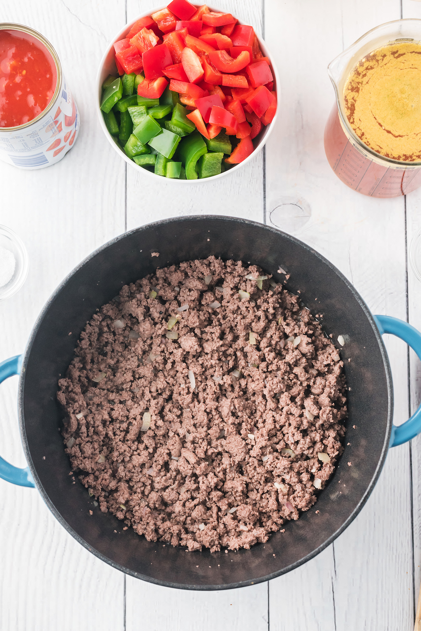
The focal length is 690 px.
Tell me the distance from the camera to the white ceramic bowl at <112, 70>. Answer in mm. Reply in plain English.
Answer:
Along the camera's viewing axis, the white ceramic bowl at <112, 70> is 570 mm out.
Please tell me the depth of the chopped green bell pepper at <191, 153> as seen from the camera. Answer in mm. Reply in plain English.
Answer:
The chopped green bell pepper at <191, 153> lies at roughly 551 mm from the camera.
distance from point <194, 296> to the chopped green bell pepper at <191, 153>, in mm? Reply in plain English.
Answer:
As the crow flies, point <194, 296> to the chopped green bell pepper at <191, 153> is 115 mm.
